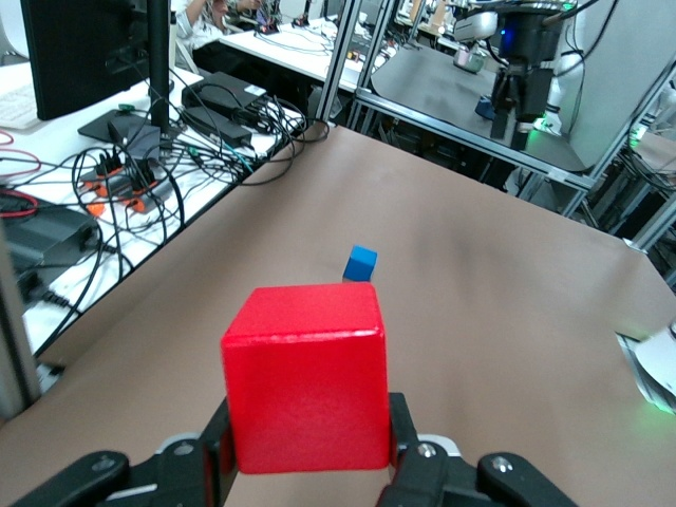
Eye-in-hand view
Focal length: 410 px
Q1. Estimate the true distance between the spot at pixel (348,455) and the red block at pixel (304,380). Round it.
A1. around 3 cm

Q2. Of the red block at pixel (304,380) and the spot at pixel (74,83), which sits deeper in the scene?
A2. the spot at pixel (74,83)

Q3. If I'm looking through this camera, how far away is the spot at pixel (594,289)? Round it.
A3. around 107 cm

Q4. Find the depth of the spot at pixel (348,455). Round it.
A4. around 13 cm

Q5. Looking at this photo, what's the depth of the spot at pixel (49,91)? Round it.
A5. around 72 cm

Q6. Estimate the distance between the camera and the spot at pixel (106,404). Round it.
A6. around 48 cm

